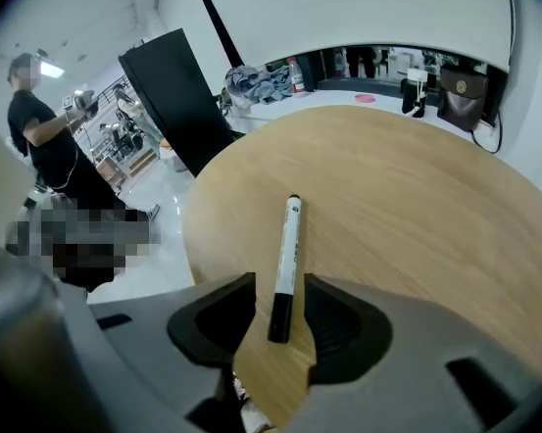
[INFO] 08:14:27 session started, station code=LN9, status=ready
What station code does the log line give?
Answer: The station code in the log line is LN9.
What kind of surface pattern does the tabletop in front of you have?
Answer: Light wood grain
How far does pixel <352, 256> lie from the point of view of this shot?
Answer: approximately 12.5cm
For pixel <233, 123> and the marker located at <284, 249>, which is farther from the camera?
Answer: pixel <233, 123>
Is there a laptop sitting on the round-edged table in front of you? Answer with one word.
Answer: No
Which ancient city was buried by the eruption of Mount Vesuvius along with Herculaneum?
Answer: Pompeii
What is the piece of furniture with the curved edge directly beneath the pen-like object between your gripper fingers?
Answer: A wooden table
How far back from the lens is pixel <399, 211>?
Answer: approximately 12.9cm
